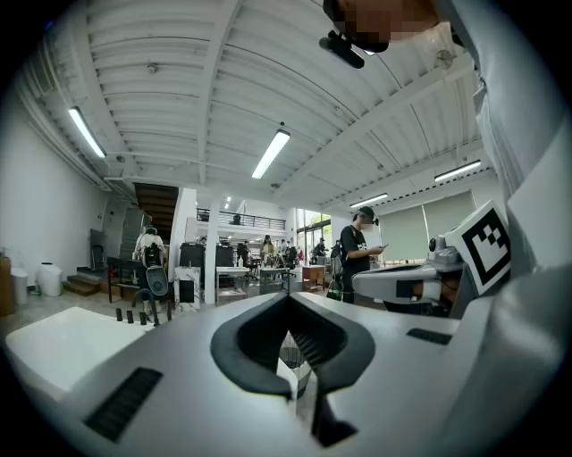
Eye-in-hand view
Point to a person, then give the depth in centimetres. 363,250, 125 centimeters
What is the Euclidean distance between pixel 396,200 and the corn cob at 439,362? I can't find the corn cob in this picture.
